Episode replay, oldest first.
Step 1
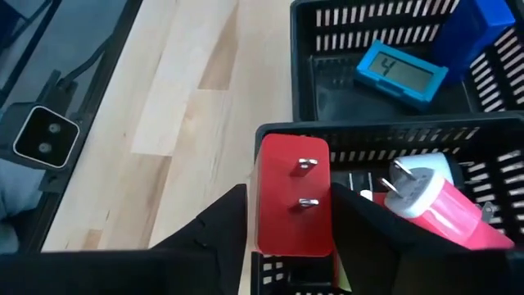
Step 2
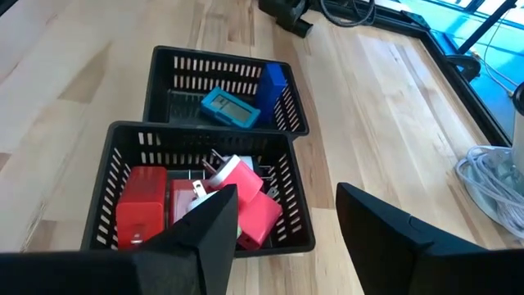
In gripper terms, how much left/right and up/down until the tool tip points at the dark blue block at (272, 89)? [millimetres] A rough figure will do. It needs 6 mm to the left and 15 mm up.
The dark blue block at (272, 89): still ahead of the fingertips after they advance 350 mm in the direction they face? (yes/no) No
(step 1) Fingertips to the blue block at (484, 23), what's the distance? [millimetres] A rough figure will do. 166 mm from the fingertips.
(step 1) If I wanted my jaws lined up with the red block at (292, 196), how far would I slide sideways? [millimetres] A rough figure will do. 1 mm to the left.
